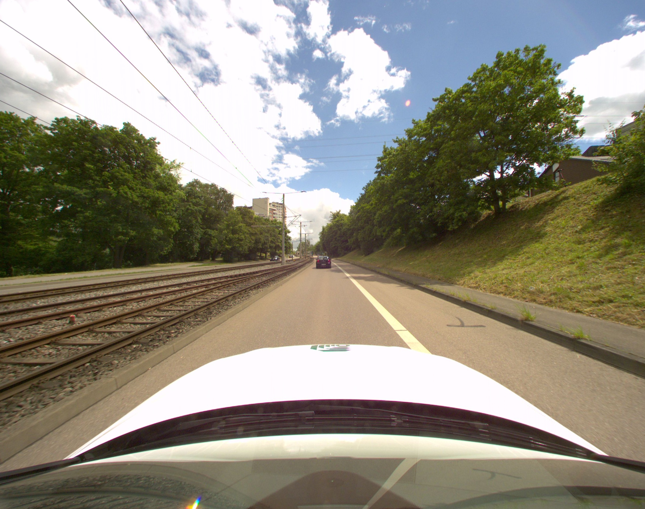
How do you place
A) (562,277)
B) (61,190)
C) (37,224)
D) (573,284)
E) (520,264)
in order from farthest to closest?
(37,224) > (61,190) > (520,264) > (562,277) > (573,284)

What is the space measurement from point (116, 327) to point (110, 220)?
97.9 feet

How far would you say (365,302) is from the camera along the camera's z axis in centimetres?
764

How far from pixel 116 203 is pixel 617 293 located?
38.1 metres

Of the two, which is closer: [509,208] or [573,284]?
[573,284]

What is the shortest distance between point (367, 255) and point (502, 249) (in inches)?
1265

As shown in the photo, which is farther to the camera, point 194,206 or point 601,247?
point 194,206

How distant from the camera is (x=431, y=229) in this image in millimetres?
25922

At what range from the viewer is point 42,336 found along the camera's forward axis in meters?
4.31

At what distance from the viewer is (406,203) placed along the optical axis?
79.8ft

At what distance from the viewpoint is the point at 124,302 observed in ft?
25.0

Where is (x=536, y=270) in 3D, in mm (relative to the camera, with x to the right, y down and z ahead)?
(6697, 551, 7699)

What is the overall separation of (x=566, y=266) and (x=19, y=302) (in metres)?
17.3

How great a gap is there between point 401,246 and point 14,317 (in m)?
31.8

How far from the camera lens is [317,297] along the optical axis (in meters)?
8.63

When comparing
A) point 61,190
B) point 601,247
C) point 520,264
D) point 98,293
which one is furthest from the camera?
point 61,190

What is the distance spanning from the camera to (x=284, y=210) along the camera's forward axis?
36293 mm

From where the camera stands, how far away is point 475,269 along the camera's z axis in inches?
413

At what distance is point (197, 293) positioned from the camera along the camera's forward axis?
30.9 ft

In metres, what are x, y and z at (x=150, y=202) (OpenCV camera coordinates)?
(-21.62, -6.18, 29.62)

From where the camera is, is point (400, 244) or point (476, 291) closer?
point (476, 291)

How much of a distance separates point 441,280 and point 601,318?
685 cm

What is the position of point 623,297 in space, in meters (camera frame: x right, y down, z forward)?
(6.07, 0.90, 4.93)
